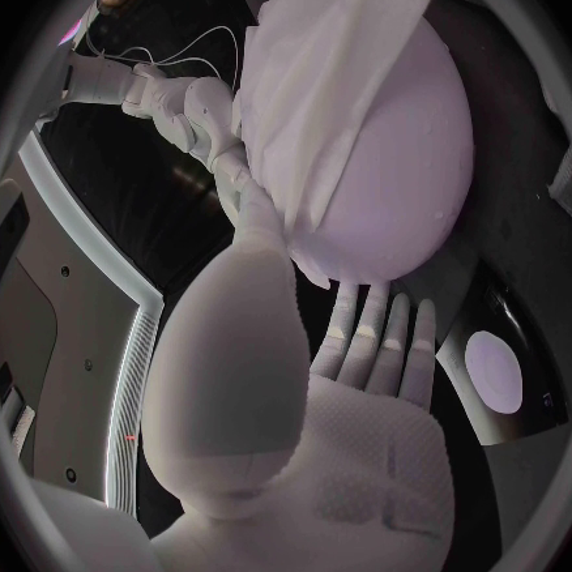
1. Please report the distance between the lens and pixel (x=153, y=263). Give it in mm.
1189mm, roughly.
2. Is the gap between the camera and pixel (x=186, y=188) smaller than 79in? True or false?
true
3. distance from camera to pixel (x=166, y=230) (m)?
It's roughly 1.077m from the lens.
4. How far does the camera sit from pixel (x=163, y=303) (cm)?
Roughly 132.5cm from the viewpoint.
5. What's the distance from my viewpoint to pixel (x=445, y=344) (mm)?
It's 179mm away.
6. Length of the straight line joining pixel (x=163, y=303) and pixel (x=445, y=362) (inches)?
About 67.6in, straight-line.
